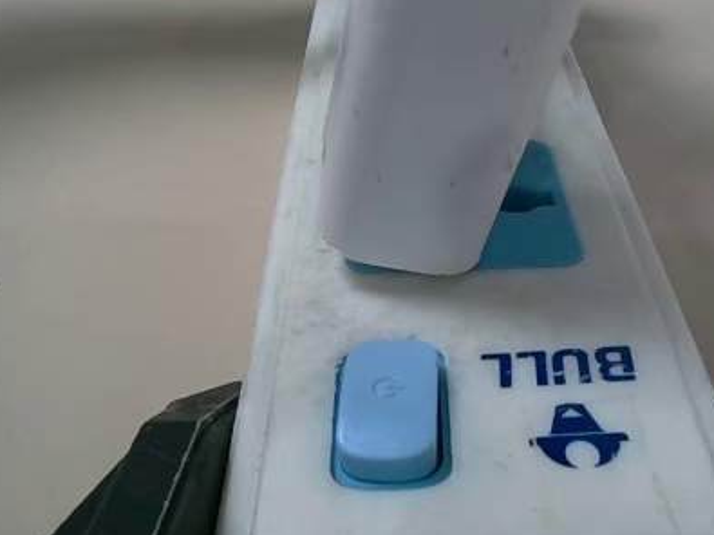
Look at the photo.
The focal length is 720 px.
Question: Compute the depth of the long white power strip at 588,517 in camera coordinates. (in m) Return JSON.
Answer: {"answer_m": 0.068}

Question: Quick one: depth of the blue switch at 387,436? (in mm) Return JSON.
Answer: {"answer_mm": 71}

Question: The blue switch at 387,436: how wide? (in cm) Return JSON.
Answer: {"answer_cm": 1.1}

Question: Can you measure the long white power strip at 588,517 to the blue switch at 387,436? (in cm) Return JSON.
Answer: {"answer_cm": 2.1}

